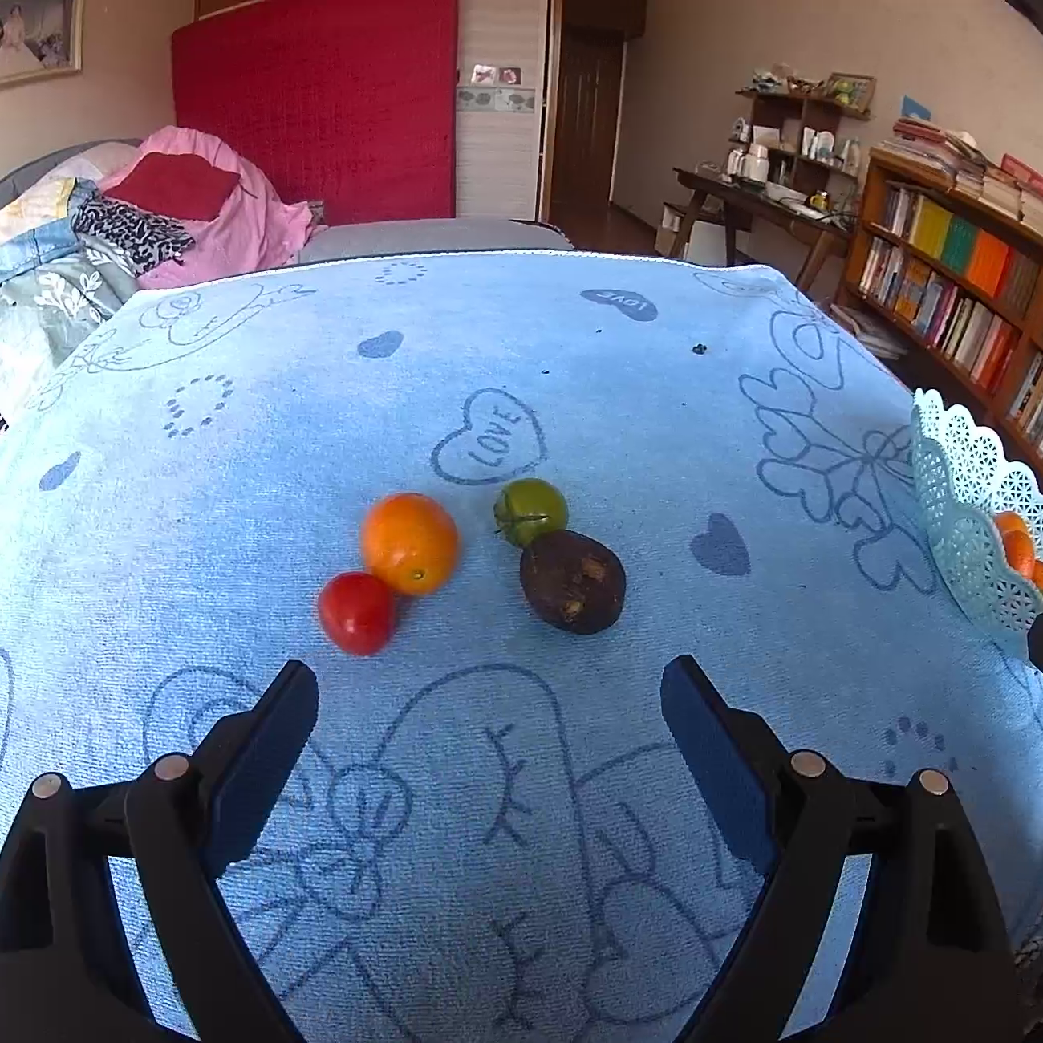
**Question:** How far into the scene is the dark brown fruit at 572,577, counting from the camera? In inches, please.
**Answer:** 6.5 inches from the camera.

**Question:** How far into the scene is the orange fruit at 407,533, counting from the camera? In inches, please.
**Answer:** 6.7 inches from the camera.

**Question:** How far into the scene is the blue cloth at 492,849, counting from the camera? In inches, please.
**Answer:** 5.0 inches from the camera.

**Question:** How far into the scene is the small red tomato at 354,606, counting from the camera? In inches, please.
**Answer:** 6.2 inches from the camera.

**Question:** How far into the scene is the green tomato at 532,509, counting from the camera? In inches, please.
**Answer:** 7.5 inches from the camera.

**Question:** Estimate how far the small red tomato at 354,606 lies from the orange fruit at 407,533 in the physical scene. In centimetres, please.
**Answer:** About 3.2 centimetres apart.

